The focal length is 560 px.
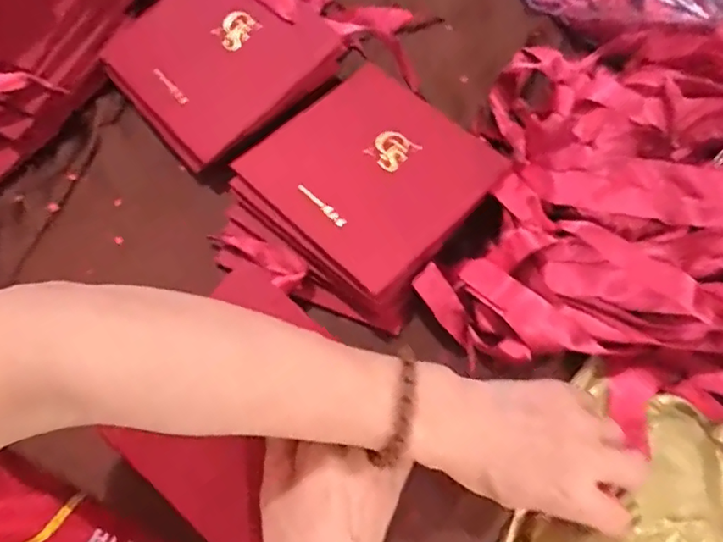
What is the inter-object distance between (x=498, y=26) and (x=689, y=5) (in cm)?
15.2

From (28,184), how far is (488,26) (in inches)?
16.05

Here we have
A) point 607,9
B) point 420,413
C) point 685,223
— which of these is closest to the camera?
point 420,413

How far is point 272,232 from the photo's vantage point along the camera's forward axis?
0.39 m

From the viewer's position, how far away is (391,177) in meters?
0.39

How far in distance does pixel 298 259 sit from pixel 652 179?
0.23 m

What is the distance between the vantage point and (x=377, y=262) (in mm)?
361

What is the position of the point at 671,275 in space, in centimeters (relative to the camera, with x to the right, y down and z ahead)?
(18.7, 0.3, 33.6)

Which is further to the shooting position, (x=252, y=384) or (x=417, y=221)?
(x=417, y=221)

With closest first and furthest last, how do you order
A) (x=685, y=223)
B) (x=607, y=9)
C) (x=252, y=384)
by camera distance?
(x=252, y=384) → (x=685, y=223) → (x=607, y=9)

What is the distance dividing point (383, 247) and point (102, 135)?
10.18 inches

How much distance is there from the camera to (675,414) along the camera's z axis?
13.97 inches

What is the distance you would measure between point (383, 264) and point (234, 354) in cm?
13.8

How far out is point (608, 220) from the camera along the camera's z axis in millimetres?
346

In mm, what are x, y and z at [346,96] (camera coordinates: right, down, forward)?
(-11, -129, 412)

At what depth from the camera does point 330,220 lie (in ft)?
1.23

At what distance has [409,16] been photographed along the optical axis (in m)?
0.48

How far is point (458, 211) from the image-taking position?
37.1 centimetres

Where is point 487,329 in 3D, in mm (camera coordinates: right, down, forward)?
(83, 38, 363)

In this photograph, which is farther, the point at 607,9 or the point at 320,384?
the point at 607,9

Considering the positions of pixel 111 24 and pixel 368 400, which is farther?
pixel 111 24

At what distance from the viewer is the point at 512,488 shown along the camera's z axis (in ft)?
0.93
